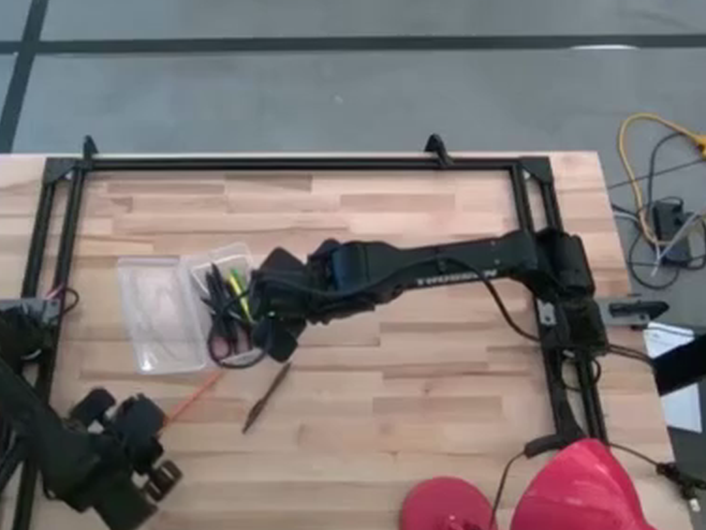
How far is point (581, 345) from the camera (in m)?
0.903
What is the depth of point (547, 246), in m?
0.710
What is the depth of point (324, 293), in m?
0.700
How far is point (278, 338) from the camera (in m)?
0.812
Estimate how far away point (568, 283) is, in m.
0.681
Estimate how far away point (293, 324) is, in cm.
84.2
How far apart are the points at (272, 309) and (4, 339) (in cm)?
43.1
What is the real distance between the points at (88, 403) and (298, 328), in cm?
32.9
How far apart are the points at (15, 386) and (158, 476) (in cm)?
27.9
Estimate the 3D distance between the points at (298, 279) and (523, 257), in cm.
25.1
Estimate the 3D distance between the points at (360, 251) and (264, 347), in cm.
21.6
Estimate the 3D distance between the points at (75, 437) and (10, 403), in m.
0.082
